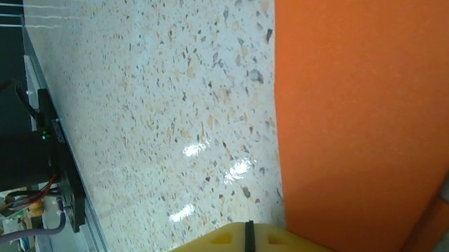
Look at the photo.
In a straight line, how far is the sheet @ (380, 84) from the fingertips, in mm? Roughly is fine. 58
